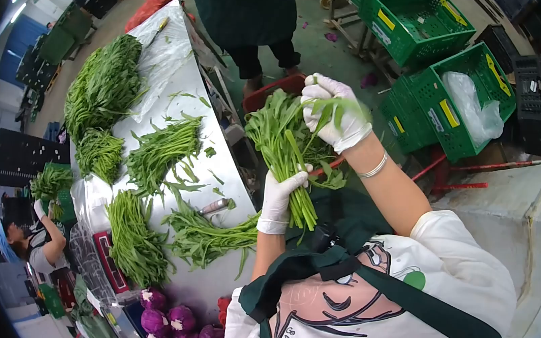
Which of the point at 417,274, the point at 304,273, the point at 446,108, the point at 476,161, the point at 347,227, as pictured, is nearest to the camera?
the point at 417,274

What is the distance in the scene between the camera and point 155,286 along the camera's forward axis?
67.5 cm

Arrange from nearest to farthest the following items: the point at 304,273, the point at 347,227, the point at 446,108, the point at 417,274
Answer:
1. the point at 417,274
2. the point at 304,273
3. the point at 347,227
4. the point at 446,108

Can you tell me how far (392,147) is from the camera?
120.2cm

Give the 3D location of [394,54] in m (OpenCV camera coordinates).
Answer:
(0.584, -0.547, 0.748)

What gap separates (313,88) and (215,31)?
69.5 centimetres

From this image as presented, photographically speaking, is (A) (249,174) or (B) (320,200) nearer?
(B) (320,200)

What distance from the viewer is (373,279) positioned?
0.667 feet

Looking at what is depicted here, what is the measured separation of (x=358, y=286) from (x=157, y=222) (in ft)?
2.295

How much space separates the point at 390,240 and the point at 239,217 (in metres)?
0.438

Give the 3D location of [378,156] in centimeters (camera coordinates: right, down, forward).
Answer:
(15.1, -1.6, 26.2)

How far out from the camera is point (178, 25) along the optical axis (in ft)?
2.402

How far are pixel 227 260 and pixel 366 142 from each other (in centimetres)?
53.9

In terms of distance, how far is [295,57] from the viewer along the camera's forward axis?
1.229 m

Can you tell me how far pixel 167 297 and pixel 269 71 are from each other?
1571 millimetres

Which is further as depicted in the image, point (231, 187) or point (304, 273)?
point (231, 187)

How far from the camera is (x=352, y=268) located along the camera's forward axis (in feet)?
0.758

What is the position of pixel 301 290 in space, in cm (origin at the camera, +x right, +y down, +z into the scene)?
(3.9, 16.6, 24.5)

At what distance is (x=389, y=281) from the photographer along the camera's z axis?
189mm

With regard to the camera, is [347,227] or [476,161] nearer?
[347,227]

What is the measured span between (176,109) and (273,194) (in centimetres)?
53.9

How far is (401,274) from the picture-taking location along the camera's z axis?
0.609 feet

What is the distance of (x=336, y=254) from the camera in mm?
240
